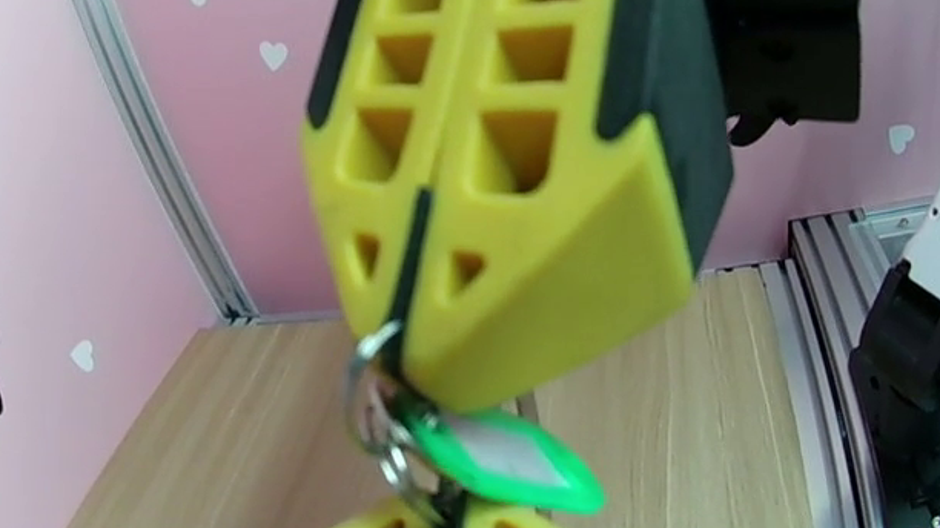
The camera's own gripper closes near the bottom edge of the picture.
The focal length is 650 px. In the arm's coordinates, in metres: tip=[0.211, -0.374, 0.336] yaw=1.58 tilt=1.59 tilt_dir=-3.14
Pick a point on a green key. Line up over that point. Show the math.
Green key: at (506, 459)
Where the gripper would land: (465, 516)
Offset right in the picture ~ 0.010 m
Offset up in the picture ~ -0.001 m
Picture right, in the arm's axes = (cos(yaw), sin(yaw)) = (cos(1.58), sin(1.58)) = (-0.009, 1.000)
Picture up, in the arm's axes = (-sin(yaw), cos(yaw)) = (-1.000, -0.009)
Move = offset right * picture right + offset up * picture up = 0.010 * (-0.009, 1.000) + (-0.001) * (-1.000, -0.009) = (0.001, 0.010) m
Goal = tip + move = (0.211, -0.374) + (0.001, 0.010) = (0.212, -0.364) m
Distance to move = sqrt(0.001**2 + 0.010**2) = 0.010 m
Lined up before moving (within 0.02 m)? 0.010 < 0.02, so yes
